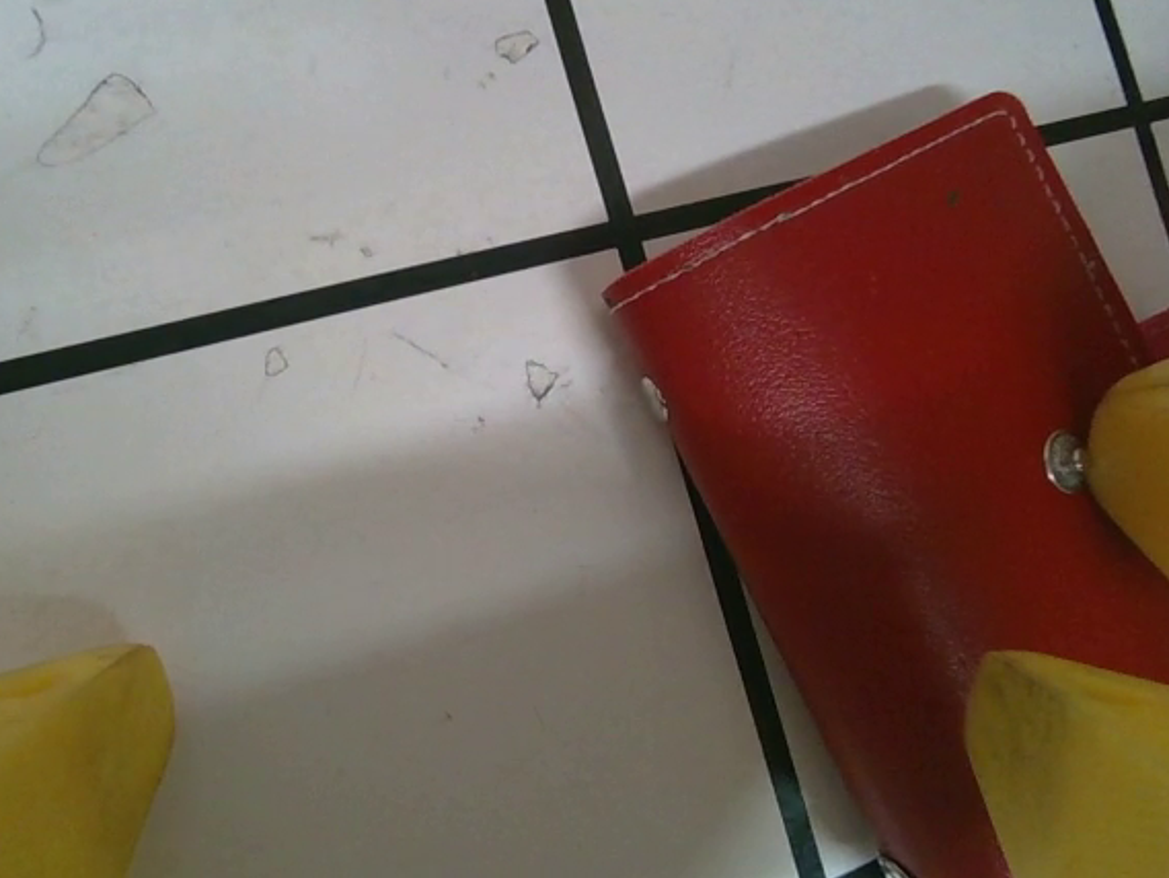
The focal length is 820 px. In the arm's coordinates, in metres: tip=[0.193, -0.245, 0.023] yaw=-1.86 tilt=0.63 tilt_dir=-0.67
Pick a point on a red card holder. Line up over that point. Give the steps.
Red card holder: pixel (870, 352)
Where the gripper would land: (536, 661)
Gap right in the image ≈ 0.041 m
Gap up in the image ≈ 0.041 m
Image right, in the arm's axes = (cos(yaw), sin(yaw)) = (cos(-1.86), sin(-1.86)) = (-0.285, -0.958)
Image up, in the arm's axes = (-sin(yaw), cos(yaw)) = (0.958, -0.285)
Move = gap right × image right + gap up × image up = 0.041 × (-0.285, -0.958) + 0.041 × (0.958, -0.285) = (0.028, -0.051) m
New position = tip + move = (0.193, -0.245) + (0.028, -0.051) = (0.221, -0.296) m
Distance to move = √(0.028² + (-0.051)²) = 0.058 m
Lined up to begin with (within 0.02 m)? 0.058 ≥ 0.02, so no
